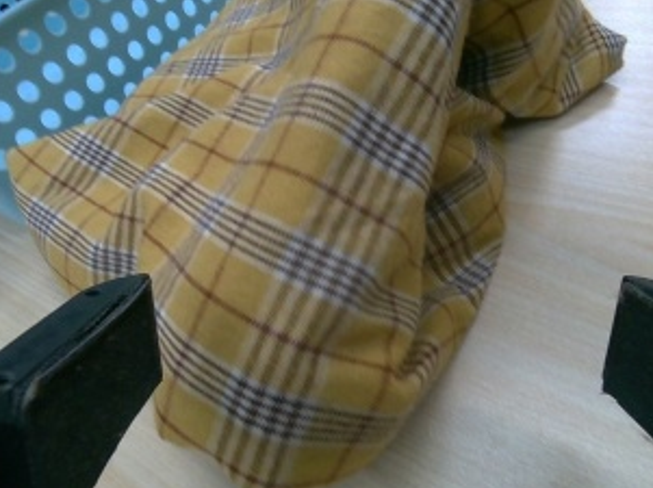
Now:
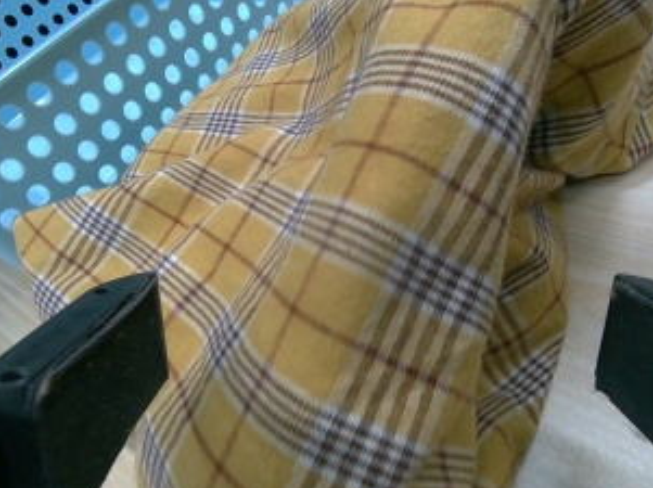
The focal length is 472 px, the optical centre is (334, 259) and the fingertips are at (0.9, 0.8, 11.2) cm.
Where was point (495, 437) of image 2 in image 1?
[441, 311]
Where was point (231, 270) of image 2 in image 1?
[215, 168]
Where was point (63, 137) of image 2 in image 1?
[51, 85]
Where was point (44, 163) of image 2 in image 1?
[32, 108]
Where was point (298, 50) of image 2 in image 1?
[273, 2]
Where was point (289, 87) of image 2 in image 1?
[266, 31]
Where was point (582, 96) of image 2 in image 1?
[512, 32]
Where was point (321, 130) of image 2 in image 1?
[293, 56]
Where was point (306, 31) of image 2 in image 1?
out of view
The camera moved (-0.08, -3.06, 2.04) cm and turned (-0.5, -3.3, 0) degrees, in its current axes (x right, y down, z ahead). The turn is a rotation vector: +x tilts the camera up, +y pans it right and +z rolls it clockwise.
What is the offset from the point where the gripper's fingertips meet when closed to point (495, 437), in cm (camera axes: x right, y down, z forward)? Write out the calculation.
Same point in image 1: (441, 311)
Lens distortion: small
Corrected for the turn = (441, 311) rotated by (0.5, 3.3, 0) degrees = (470, 308)
Parallax in y = 308 − 437 = -129 px
Pixels from centre = 308 − 259 = 49 px
Depth = (focal length × move down − pixels from centre × move ahead) ÷ parallax = (472 × (-3.06) − 49 × 2.04) ÷ (-129) = (-1444.32 − 99.96) ÷ (-129) = -1544.28 ÷ (-129) = 12.0 cm
Right of the camera = (x − centre x) × depth ÷ focal length = (495 − 334) × 12.0 ÷ 472 = 4.1 cm
Down from the camera = (y − centre y) × depth ÷ focal length = (437 − 259) × 12.0 ÷ 472 = 4.5 cm
Offset = (right, down, depth) − fingertips = (4.1, 4.5, 12.0) − (0.9, 0.8, 11.2) = (3.2, 3.7, 0.8) cm
Between the fingers? no
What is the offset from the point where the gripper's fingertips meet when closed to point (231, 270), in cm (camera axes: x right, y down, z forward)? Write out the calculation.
Same point in image 1: (215, 168)
Lens distortion: small
Corrected for the turn = (215, 168) rotated by (0.5, 3.3, 0) degrees = (243, 165)
Parallax in y = 165 − 270 = -105 px
Pixels from centre = 165 − 259 = -94 px
Depth = (focal length × move down − pixels from centre × move ahead) ÷ parallax = (472 × (-3.06) − (-94) × 2.04) ÷ (-105) = (-1444.32 − (-191.76)) ÷ (-105) = -1252.56 ÷ (-105) = 11.9 cm
Right of the camera = (x − centre x) × depth ÷ focal length = (231 − 334) × 11.9 ÷ 472 = -2.6 cm
Down from the camera = (y − centre y) × depth ÷ focal length = (270 − 259) × 11.9 ÷ 472 = 0.3 cm
Offset = (right, down, depth) − fingertips = (-2.6, 0.3, 11.9) − (0.9, 0.8, 11.2) = (-3.5, -0.5, 0.7) cm
Between the fingers? maybe
